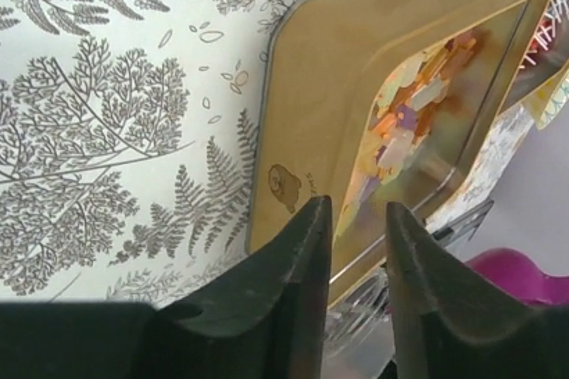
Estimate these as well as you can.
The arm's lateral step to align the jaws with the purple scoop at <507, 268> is 10 cm to the right.
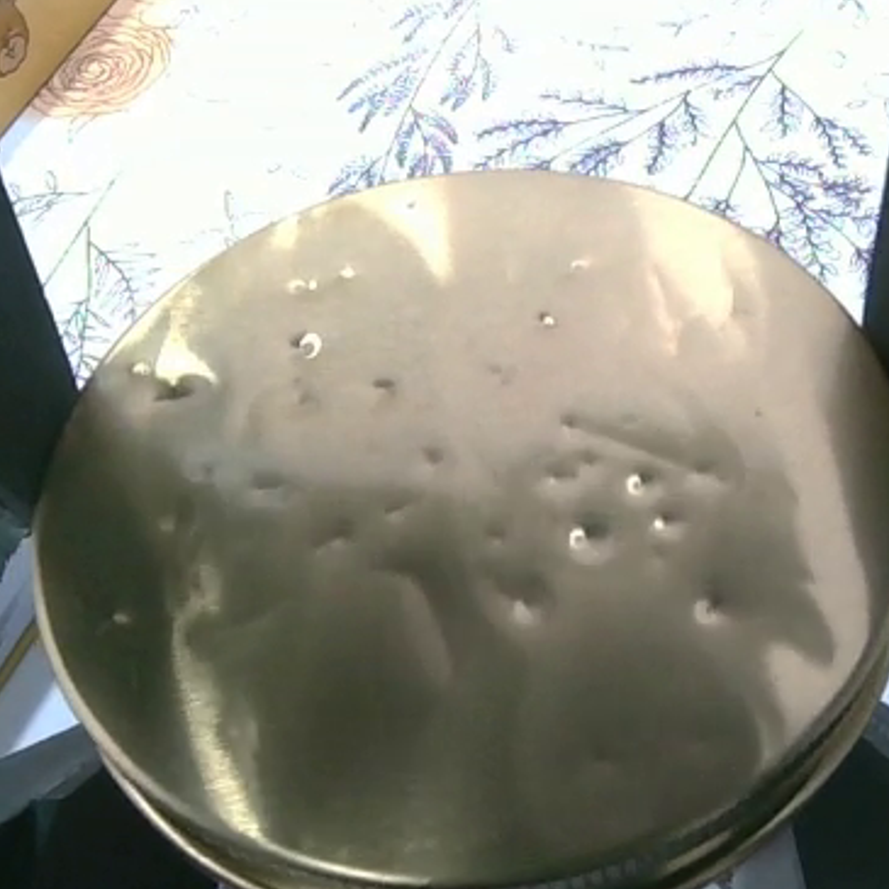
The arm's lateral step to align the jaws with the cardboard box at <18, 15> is 12 cm to the left.
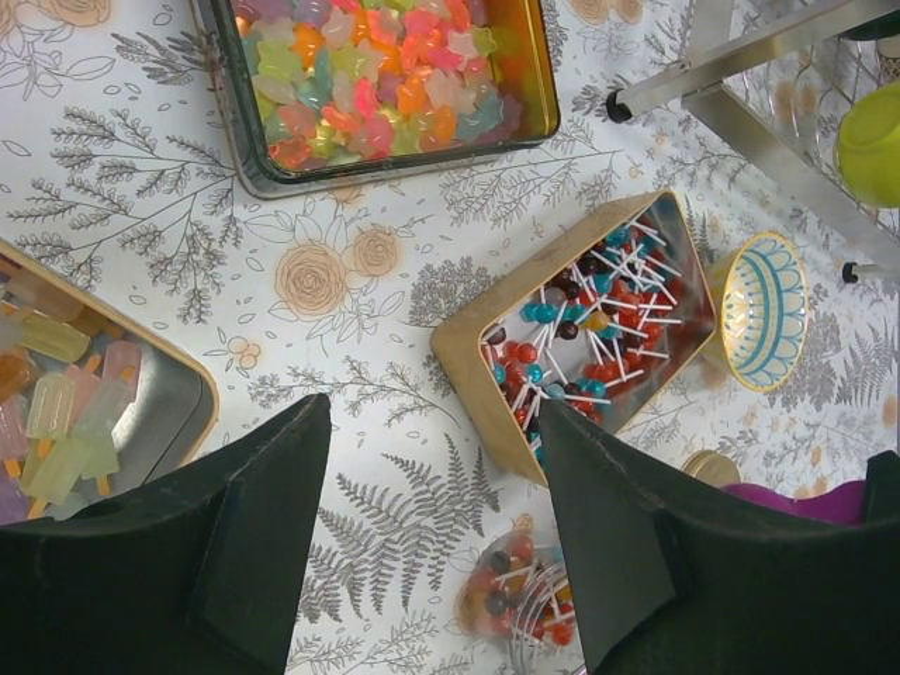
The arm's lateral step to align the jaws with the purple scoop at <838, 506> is 22 cm to the right.
